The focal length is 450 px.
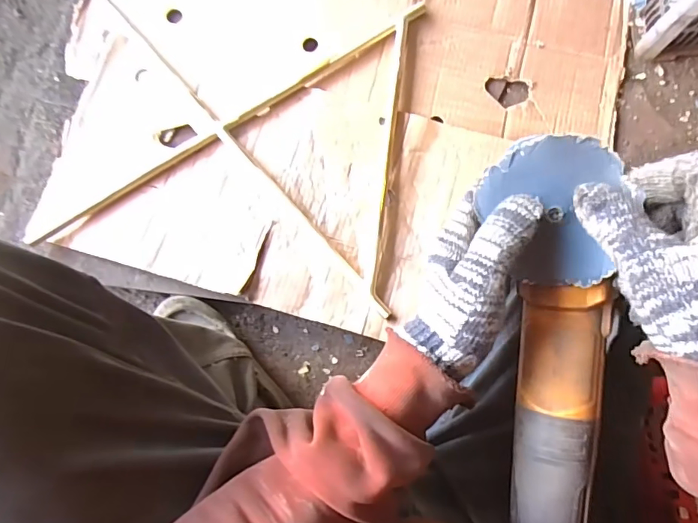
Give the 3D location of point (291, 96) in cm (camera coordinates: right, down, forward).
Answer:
(-8.5, -24.6, 67.4)

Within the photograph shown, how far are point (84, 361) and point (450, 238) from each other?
243mm

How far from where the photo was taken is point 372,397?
0.985ft

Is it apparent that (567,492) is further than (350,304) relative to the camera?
No

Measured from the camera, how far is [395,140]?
0.654 metres

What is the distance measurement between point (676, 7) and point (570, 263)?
1.771ft

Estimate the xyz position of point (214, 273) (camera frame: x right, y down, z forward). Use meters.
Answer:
(-0.184, 0.017, 0.624)

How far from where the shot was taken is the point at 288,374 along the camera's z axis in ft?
2.152

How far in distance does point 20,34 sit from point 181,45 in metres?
0.270

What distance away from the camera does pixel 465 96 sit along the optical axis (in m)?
0.678

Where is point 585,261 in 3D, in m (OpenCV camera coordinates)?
(0.159, 0.000, 0.301)

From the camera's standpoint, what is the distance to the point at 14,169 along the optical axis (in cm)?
70.9

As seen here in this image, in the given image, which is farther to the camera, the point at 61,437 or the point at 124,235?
the point at 124,235

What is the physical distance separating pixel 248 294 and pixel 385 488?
0.392m

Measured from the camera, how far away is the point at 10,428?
0.247 metres

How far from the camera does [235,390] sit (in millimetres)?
502

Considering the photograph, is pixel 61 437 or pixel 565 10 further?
pixel 565 10

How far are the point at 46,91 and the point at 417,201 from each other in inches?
23.33

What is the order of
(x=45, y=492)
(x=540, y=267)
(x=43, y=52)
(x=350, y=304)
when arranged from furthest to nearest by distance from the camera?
(x=43, y=52) → (x=350, y=304) → (x=540, y=267) → (x=45, y=492)

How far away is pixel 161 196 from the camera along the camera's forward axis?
654 millimetres

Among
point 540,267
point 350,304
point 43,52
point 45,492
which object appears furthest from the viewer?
point 43,52

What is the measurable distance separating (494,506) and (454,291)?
20.3 centimetres

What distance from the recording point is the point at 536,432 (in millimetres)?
325
